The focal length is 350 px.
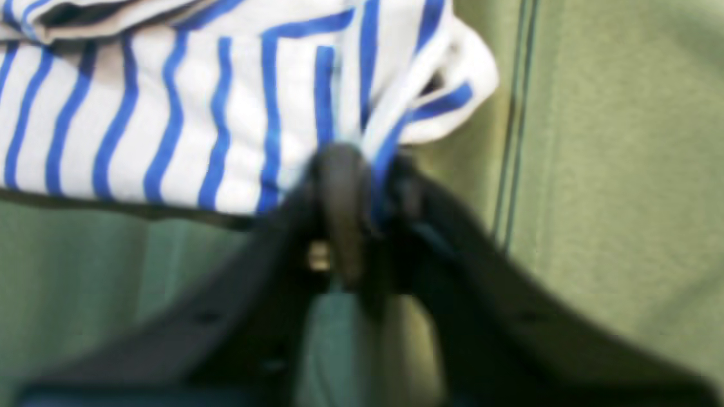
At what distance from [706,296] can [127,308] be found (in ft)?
0.636

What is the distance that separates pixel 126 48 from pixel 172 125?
32 millimetres

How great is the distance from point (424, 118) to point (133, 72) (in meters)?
0.099

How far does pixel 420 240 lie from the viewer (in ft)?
0.273

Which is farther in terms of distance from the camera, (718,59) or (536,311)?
(718,59)

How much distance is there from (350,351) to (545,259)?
7.0 cm

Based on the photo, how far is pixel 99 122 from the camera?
119 mm

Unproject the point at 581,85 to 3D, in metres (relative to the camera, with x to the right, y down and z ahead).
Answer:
(0.075, -0.040, 0.117)

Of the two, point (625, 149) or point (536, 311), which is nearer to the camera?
point (536, 311)

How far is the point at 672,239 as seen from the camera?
0.361 feet

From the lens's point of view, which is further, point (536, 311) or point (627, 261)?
point (627, 261)

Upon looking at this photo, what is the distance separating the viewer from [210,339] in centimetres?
5.3

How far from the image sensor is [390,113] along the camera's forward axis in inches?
4.02

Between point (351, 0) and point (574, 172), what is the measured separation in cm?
9.3

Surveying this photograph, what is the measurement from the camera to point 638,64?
0.378ft

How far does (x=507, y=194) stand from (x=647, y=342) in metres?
0.063

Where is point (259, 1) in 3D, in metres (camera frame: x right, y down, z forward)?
(-0.034, -0.067, 0.117)

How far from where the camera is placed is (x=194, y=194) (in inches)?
4.46

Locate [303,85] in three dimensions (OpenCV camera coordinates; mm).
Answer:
(-19, -38, 114)

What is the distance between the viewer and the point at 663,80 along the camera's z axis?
114mm

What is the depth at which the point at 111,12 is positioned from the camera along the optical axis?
0.114 meters
